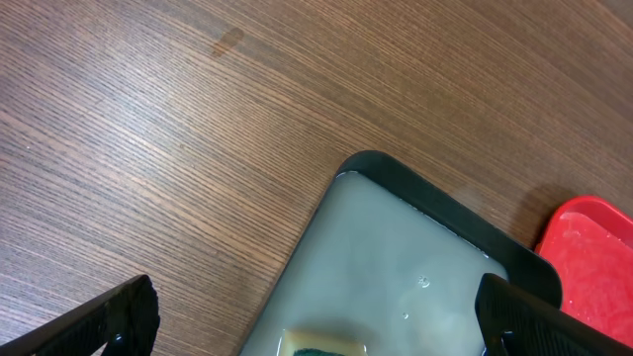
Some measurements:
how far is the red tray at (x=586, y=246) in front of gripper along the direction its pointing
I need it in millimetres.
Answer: Looking down the gripper's axis, the fingertips are behind the red tray by 158 millimeters.
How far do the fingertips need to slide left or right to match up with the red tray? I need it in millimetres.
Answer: The side-to-side move that centers the gripper on the red tray is 241 millimeters to the right.
